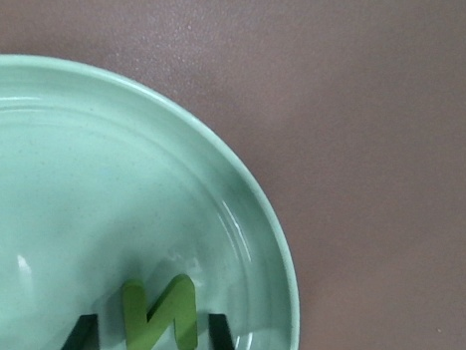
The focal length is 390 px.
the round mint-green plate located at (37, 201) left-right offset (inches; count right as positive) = -1.7
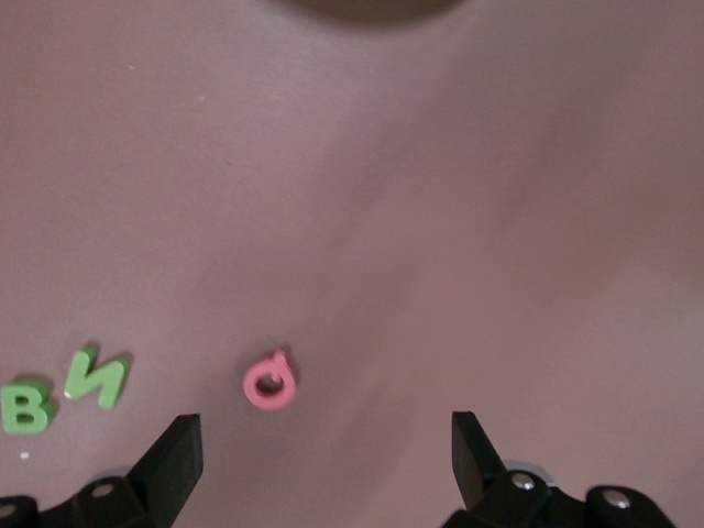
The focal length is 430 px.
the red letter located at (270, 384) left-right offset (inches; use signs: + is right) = -1.7
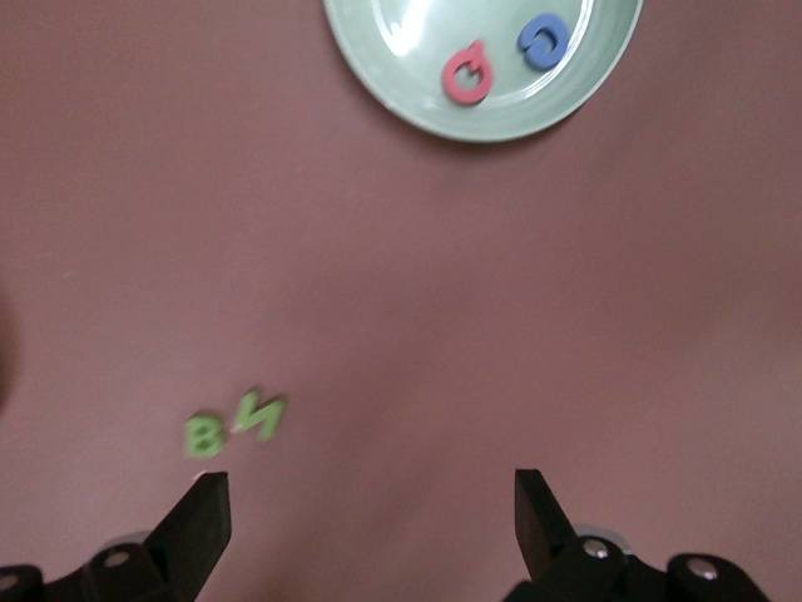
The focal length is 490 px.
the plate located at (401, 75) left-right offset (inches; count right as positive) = 0.4
